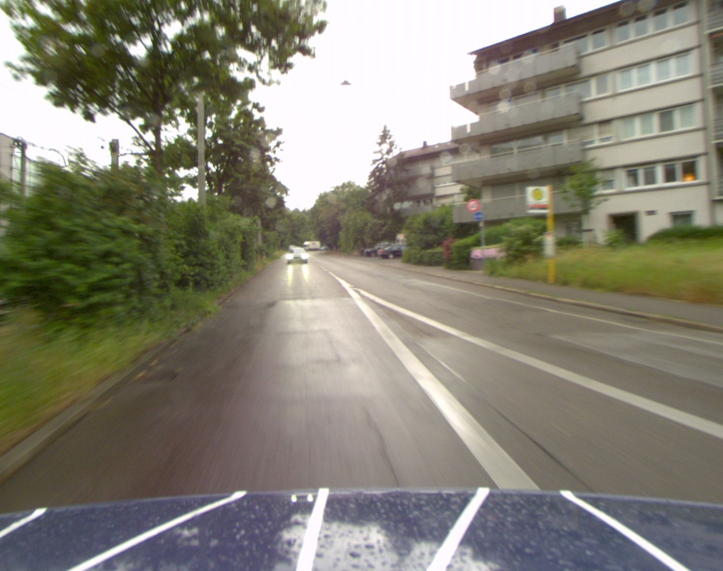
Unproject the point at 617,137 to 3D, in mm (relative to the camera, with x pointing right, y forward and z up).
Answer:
(14366, 27580, 8484)

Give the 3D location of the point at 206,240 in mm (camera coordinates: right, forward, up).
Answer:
(-4817, 14064, 1376)

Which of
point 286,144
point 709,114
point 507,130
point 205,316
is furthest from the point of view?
point 507,130

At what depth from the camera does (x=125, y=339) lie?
641 centimetres

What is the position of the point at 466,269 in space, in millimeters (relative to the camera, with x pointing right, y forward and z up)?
(4209, 19941, 700)

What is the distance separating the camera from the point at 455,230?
27.5 meters

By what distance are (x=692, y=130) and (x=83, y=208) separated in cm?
2927

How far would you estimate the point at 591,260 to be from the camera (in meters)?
15.1

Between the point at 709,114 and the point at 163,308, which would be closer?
the point at 163,308

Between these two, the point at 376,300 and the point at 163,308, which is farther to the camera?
the point at 376,300

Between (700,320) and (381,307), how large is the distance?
18.0 feet

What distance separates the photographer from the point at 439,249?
31.0 m

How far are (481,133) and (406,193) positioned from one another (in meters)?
38.9

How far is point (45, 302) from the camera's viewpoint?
6.57m

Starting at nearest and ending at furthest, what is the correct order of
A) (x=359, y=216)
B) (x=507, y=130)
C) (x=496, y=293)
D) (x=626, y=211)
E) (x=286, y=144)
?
(x=496, y=293), (x=286, y=144), (x=626, y=211), (x=507, y=130), (x=359, y=216)

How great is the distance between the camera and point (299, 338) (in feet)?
28.0

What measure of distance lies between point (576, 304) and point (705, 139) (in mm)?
21303

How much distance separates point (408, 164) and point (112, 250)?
65.6 metres

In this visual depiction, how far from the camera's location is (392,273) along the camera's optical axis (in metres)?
18.9

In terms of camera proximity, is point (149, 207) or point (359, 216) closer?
point (149, 207)

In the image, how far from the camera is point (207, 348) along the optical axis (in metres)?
7.99

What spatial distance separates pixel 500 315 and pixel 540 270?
376 inches

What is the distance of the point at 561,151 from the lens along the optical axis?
28.0m
